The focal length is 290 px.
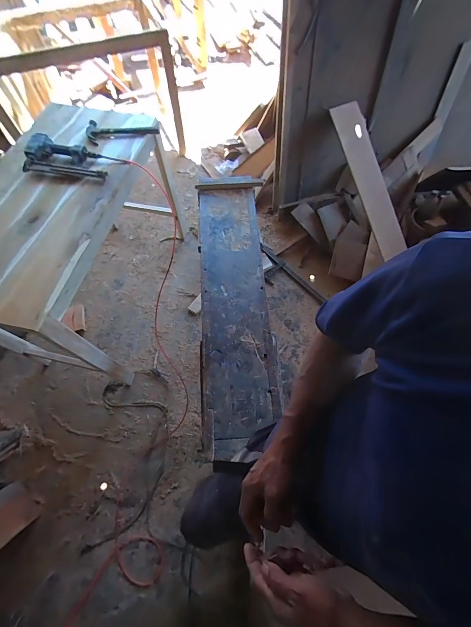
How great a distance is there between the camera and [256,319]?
3.605ft

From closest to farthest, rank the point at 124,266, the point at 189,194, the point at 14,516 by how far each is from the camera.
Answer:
the point at 14,516, the point at 124,266, the point at 189,194

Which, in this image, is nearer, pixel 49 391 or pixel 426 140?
pixel 49 391

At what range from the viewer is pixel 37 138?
110.1 centimetres

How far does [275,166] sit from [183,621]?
2.25 meters

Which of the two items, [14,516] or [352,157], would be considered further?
[352,157]

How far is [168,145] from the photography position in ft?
7.97

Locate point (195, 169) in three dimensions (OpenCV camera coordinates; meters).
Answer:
(-0.311, -1.110, 2.199)

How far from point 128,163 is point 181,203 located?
0.94 m

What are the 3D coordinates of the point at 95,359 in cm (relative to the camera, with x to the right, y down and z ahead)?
(-53.6, 17.6, 109.5)

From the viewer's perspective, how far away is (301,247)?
1.78 meters

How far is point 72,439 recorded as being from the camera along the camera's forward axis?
4.485ft

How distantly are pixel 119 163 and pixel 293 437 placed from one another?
114.0cm

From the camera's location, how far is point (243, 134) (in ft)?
7.01

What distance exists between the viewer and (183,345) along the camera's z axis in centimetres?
157.4

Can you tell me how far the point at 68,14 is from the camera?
1.79m

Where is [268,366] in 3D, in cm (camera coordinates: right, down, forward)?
(11.6, 19.0, 101.7)

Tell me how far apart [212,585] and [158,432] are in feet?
2.01

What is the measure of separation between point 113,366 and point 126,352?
0.34m

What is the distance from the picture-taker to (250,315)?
43.74 inches

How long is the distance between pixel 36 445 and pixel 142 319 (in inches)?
30.61

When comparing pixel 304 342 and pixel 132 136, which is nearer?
pixel 132 136

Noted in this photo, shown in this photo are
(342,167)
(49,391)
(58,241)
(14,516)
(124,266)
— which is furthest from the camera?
(124,266)
